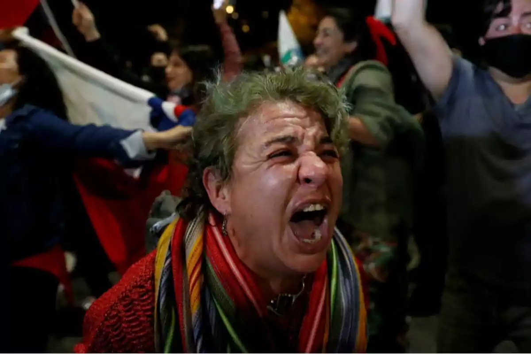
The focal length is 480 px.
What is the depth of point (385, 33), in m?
1.386
